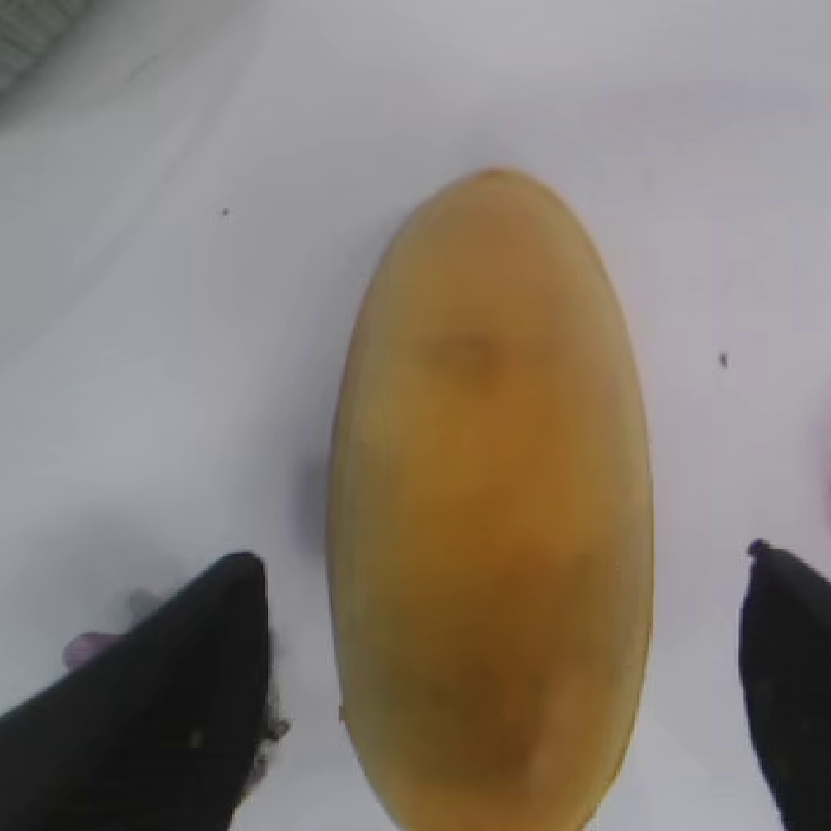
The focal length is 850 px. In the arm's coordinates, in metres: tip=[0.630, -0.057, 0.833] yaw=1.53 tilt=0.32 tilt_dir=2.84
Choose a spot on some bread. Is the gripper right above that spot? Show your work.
Bread: pixel (490, 502)
Spot straight below the gripper: (501, 593)
Offset right in the image ≈ -0.002 m
Offset up in the image ≈ 0.013 m
Image right, in the arm's axes = (cos(yaw), sin(yaw)) = (cos(1.53), sin(1.53)) = (0.041, 0.999)
Image up, in the arm's axes = (-sin(yaw), cos(yaw)) = (-0.999, 0.041)
Move = offset right · image right + offset up · image up = -0.002 · (0.041, 0.999) + 0.013 · (-0.999, 0.041) = (-0.013, -0.001) m
Goal = tip + move = (0.630, -0.057) + (-0.013, -0.001) = (0.617, -0.058) m
Distance to move = √((-0.013)² + (-0.001)²) = 0.013 m
Lined up (within 0.02 m)? 0.013 < 0.02, so yes
